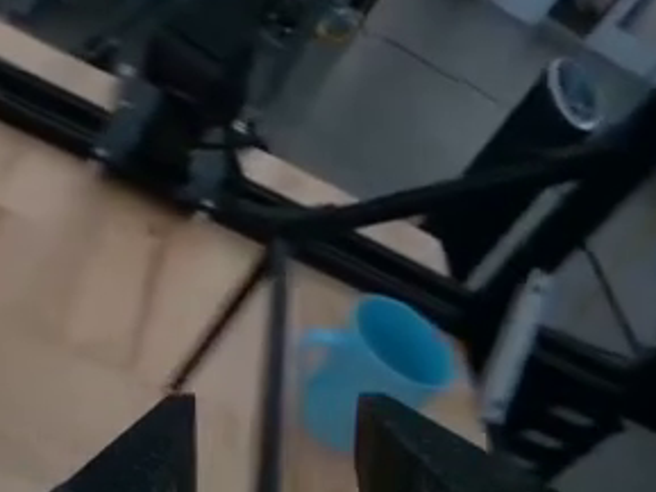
(1) How distant is the surface at column 368, row 100 from the surface at column 491, row 41, in meters?
Solution: Looks like 1.43m.
(2) Estimate the distance from the camera to the surface at column 491, row 41. I need it in meters.
Solution: It's about 4.83m away.
(3) The surface at column 200, row 257 is how far from the surface at column 28, row 23, in meters?
Solution: About 2.17m, straight-line.
(4) What distance is the surface at column 105, row 26 from the camera at, in meters?
Solution: 2.75m, roughly.
(5) Please tell me the depth of the surface at column 200, row 257 as seen from the camera. I need it in meters.
Solution: About 0.66m from the camera.
(6) Depth to the surface at column 584, row 19, please. I need it in meters.
Solution: 4.86m from the camera.
